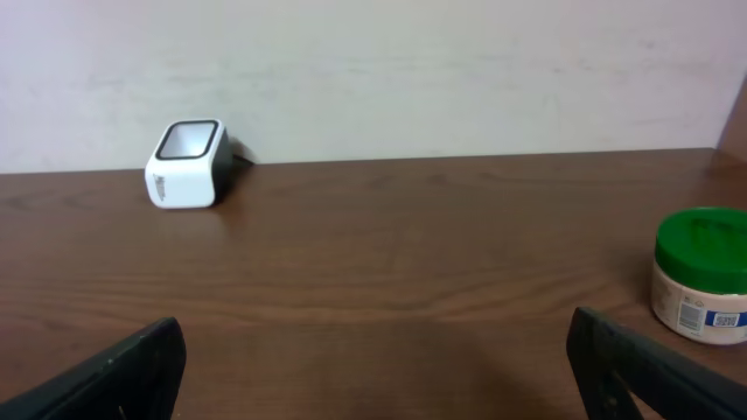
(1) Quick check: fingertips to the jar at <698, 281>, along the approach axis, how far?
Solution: 0.15 metres
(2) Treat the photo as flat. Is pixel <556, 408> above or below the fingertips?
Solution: below
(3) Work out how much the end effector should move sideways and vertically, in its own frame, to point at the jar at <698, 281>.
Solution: right: 0.23 metres, down: 0.08 metres
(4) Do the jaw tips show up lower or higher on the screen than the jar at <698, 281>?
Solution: lower
